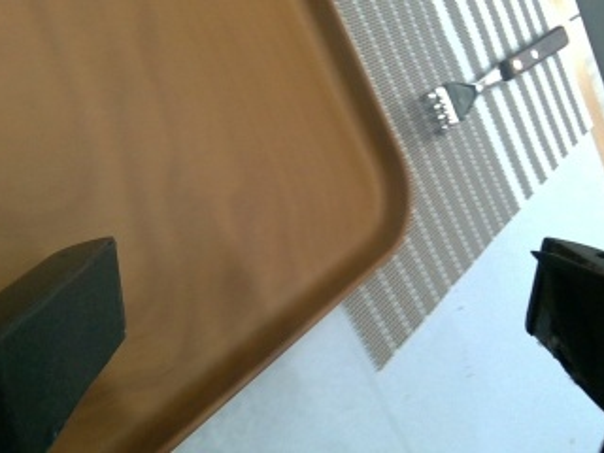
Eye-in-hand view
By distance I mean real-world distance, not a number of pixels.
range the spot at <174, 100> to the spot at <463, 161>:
16cm
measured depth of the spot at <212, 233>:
14cm
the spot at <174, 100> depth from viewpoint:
14cm
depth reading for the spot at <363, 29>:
19cm
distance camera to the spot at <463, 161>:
23cm
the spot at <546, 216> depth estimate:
28cm
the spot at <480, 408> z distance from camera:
22cm
